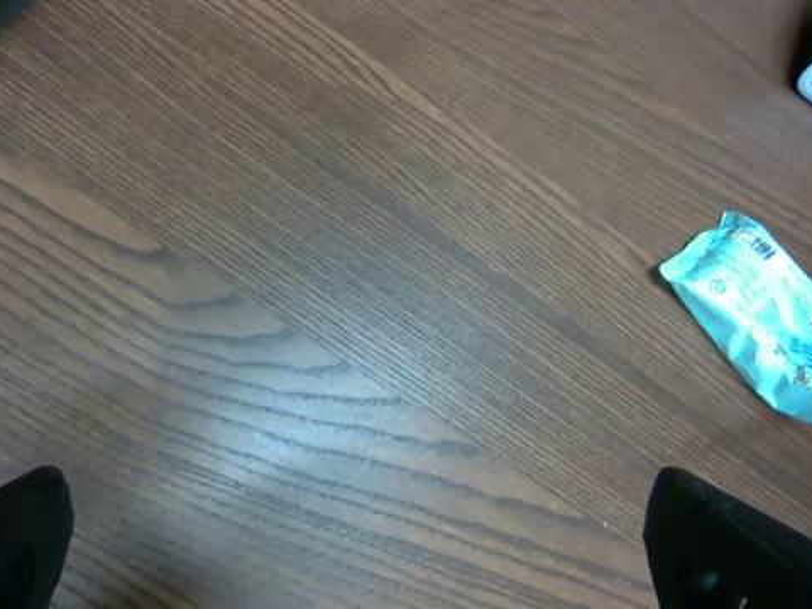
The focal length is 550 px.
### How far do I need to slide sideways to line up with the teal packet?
25.9cm right

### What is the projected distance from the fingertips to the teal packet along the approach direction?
21.6cm

